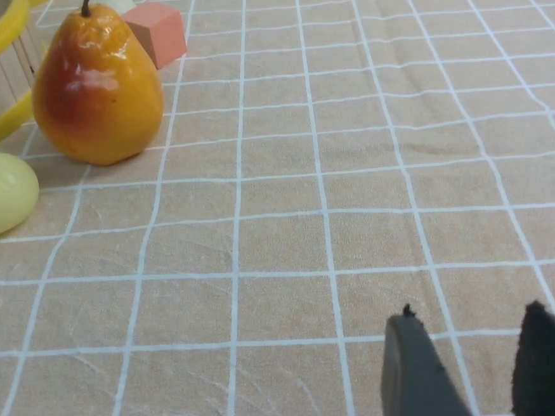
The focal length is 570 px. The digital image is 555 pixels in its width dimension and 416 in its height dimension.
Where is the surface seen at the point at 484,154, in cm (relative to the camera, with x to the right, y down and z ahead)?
(11.9, -3.1, 34.1)

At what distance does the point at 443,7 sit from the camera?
1.598ft

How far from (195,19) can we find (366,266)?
0.321m

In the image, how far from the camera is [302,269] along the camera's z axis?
0.933ft

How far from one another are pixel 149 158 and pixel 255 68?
0.124 m

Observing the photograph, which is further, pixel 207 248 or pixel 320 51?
pixel 320 51

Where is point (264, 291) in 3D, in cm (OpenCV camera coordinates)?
(-0.6, 4.0, 27.5)

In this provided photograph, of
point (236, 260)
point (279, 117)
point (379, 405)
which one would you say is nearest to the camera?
point (379, 405)

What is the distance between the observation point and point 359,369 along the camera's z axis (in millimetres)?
242

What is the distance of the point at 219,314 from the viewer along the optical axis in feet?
0.876

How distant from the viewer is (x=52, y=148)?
14.80 inches

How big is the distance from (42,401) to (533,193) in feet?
0.861

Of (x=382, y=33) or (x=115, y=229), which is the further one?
(x=382, y=33)

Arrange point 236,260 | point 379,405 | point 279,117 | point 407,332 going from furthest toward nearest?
point 279,117 → point 236,260 → point 379,405 → point 407,332

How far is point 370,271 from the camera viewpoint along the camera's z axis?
0.281 metres

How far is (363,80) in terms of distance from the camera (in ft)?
1.354

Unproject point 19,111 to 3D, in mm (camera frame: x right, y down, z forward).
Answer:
(-182, -68, 399)

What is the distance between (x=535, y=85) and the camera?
0.392m

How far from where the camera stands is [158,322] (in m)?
0.266

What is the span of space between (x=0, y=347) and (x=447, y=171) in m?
0.251

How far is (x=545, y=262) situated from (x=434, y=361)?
20.9cm

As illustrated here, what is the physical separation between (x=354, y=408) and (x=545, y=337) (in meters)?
0.142

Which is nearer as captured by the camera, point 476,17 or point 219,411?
point 219,411
